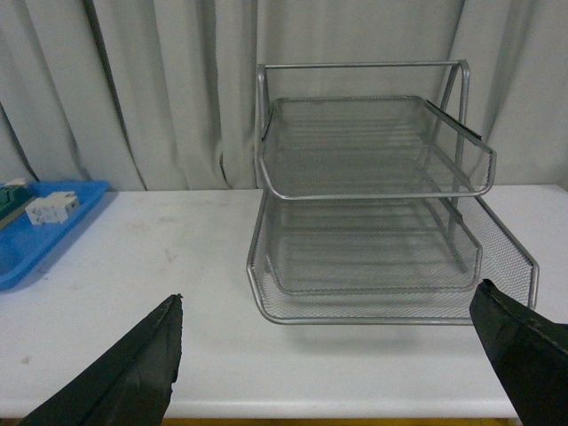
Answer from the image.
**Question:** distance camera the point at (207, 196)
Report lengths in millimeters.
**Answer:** About 738 mm.

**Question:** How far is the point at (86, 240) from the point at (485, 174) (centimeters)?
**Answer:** 60.8 cm or so.

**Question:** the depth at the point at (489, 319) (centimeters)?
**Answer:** Around 8.9 cm.

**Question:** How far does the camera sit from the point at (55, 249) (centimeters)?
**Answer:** Roughly 58.4 cm from the viewpoint.

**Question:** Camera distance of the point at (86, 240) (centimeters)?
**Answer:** The point at (86, 240) sits about 60.7 cm away.

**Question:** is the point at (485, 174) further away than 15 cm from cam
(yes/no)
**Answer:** yes

